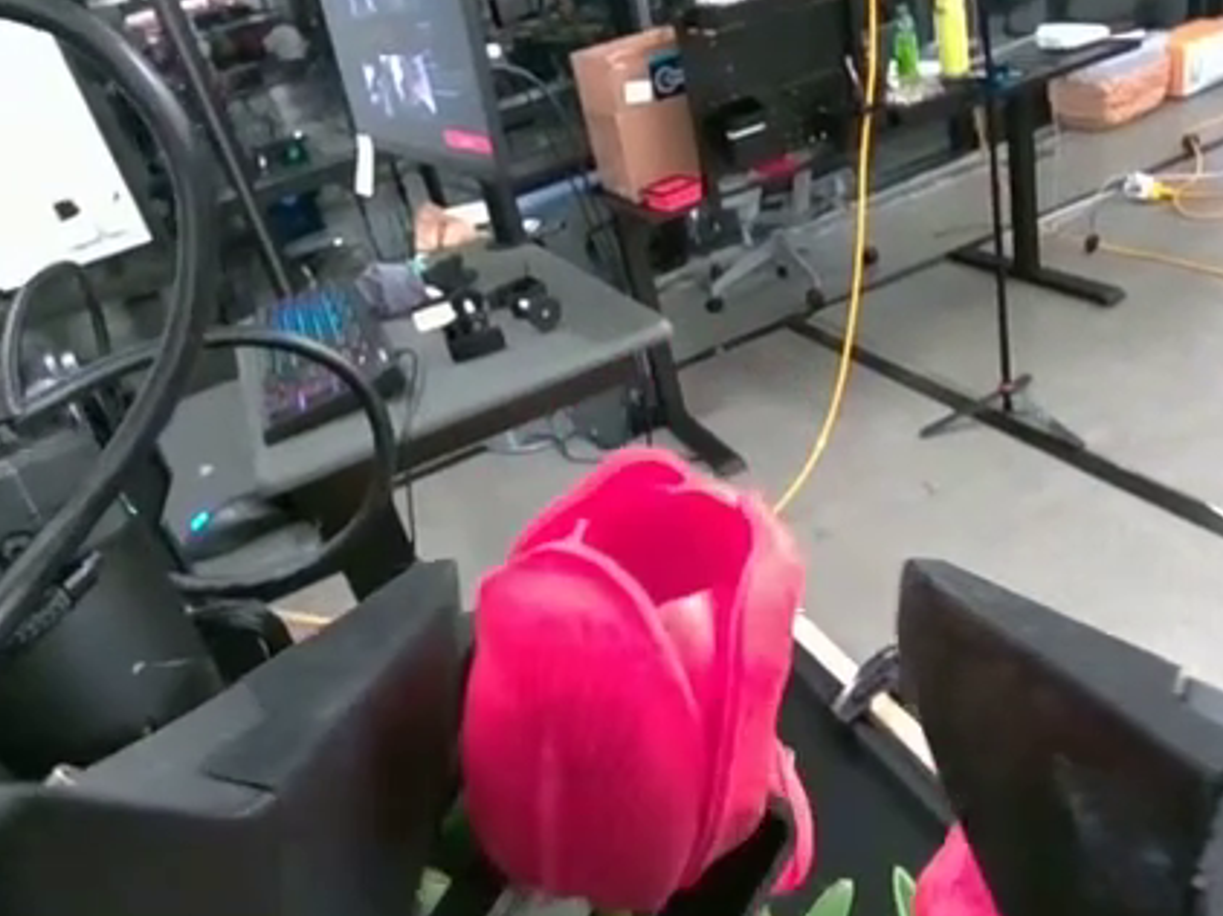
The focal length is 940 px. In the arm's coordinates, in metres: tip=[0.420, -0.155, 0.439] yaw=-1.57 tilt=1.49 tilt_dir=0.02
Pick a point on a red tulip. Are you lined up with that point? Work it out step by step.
Red tulip: pixel (627, 685)
Going straight down, the gripper lands at: (764, 846)
Offset right in the picture ≈ -0.007 m
Offset up in the picture ≈ -0.026 m, after correcting for the viewing angle (in raw pixels, the point is above the landing spot)
Picture right, in the arm's axes = (cos(yaw), sin(yaw)) = (cos(-1.57), sin(-1.57)) = (0.001, -1.000)
Picture up, in the arm's axes = (-sin(yaw), cos(yaw)) = (1.000, 0.001)
Move = offset right × picture right + offset up × picture up = -0.007 × (0.001, -1.000) + (-0.026) × (1.000, 0.001) = (-0.026, 0.007) m
Target = tip + move = (0.420, -0.155) + (-0.026, 0.007) = (0.394, -0.148) m
Length of the move = √((-0.026)² + 0.007²) = 0.027 m
Lined up (within 0.02 m)? 0.027 ≥ 0.02, so no
